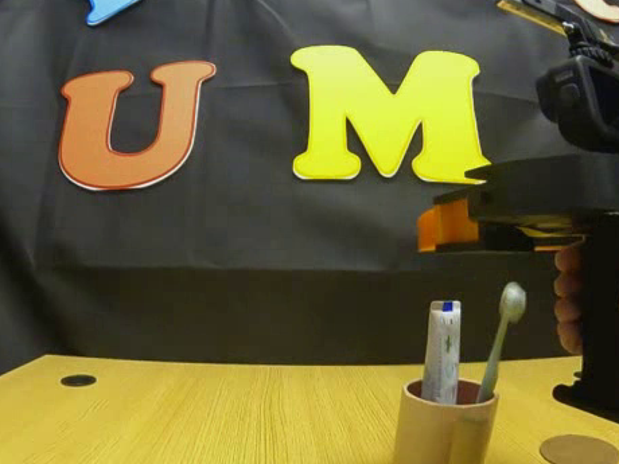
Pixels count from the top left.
1. Where along the depth axis is the spot at pixel (x=104, y=8), counting from the camera? Answer in mm.
731 mm
2. farther from camera: the spot at pixel (x=417, y=318) or the wooden counter seen at (x=244, y=451)?
the spot at pixel (x=417, y=318)
3. From the camera's viewpoint, is the spot at pixel (x=213, y=451) closer in than the spot at pixel (x=303, y=3)? Reply YES or NO.
YES
4. Depth estimate for the spot at pixel (x=273, y=311), please. Answer in mm.
666 mm
5. What's the depth to the spot at pixel (x=43, y=206)? Answer in mm.
656 mm
6. Tell me the distance between the wooden counter seen at (x=244, y=451) and the spot at pixel (x=104, y=8). Answer in mm.
954 mm
